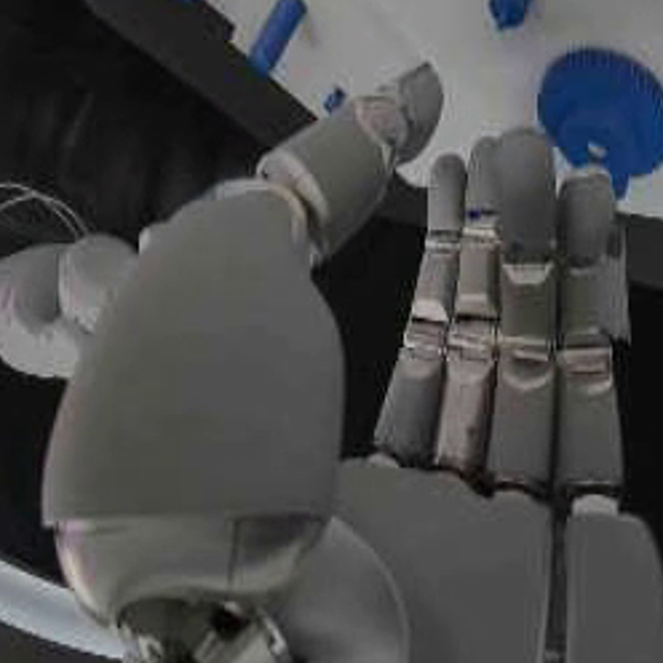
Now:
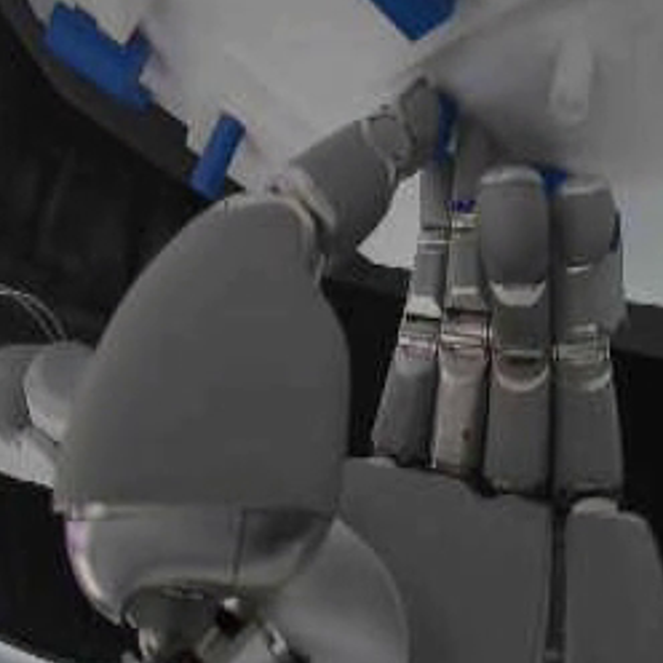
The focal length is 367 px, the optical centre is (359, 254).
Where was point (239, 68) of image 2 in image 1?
out of view
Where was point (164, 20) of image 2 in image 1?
out of view
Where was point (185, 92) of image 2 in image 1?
out of view
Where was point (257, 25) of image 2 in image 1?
out of view
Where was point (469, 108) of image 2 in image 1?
out of view
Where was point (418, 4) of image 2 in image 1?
out of view
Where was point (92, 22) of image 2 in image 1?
out of view
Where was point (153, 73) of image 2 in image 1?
out of view
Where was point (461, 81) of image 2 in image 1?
out of view
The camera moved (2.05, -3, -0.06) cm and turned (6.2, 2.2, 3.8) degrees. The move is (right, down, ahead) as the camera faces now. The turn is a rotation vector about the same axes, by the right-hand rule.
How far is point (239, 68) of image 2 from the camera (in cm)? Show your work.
In image 1: out of view, so can't triangulate
Depth ≈ 15.9 cm
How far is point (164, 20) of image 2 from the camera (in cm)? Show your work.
In image 1: out of view, so can't triangulate
Depth ≈ 15.5 cm
